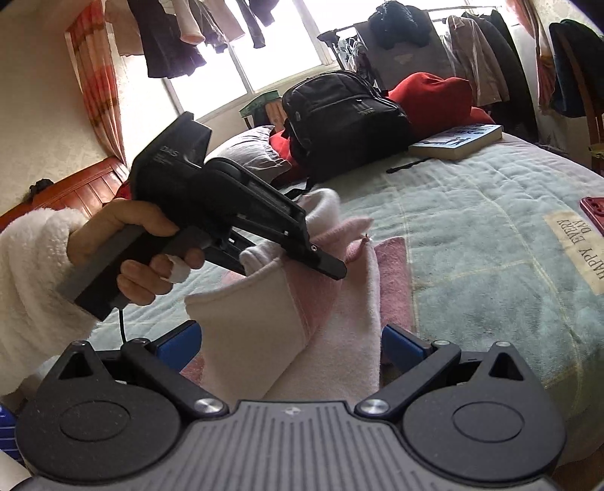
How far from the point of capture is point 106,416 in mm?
45

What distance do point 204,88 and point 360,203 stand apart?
8.904 ft

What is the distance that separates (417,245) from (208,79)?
2.891 metres

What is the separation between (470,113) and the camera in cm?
78.1

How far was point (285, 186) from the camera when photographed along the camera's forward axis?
2.894 ft

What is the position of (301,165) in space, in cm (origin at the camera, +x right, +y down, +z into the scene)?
(2.6, -27.5, 79.6)

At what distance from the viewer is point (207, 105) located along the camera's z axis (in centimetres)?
251.0

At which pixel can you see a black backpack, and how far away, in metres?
(340, 116), 0.680 metres

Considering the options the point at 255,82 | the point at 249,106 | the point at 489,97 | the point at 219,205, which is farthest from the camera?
the point at 255,82

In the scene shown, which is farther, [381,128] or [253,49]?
[253,49]

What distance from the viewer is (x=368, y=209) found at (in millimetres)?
496

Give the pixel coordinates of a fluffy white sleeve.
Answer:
(25, 271)

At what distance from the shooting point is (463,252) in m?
0.295

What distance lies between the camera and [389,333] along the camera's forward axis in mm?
124

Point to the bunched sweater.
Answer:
(340, 340)

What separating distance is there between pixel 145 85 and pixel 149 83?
0.068 meters

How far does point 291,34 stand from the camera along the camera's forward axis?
201.7 cm

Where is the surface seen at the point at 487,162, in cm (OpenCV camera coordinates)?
(43.2, -21.4, 48.5)

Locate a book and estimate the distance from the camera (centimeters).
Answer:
[457, 139], 61.6 centimeters

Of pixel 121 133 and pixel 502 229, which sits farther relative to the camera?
pixel 121 133

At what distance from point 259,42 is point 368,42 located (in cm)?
107.0
